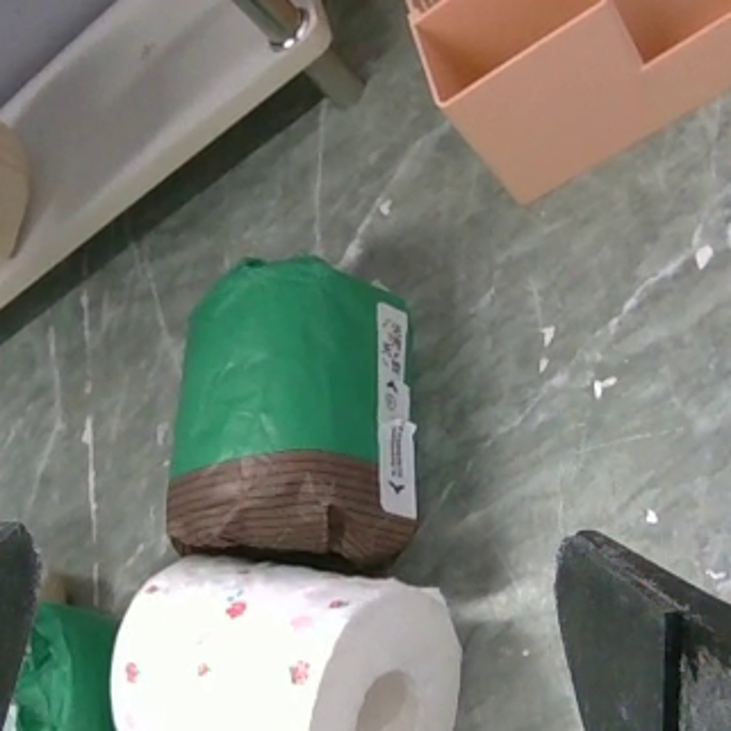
Suppose the pink-dotted white roll @ (278, 693) is pushed on its right side, camera view. Does it slide toward the white sticker @ (395, 433)?
=> No.
Suppose the camera were aimed squarely at the pink-dotted white roll @ (278, 693). Which way, right or left, should it pan to center the white sticker @ (395, 433)?
=> Right.
If you read the image row by row starting at the top edge, which of the pink-dotted white roll @ (278, 693) or the white sticker @ (395, 433) comes up first?
=> The white sticker.
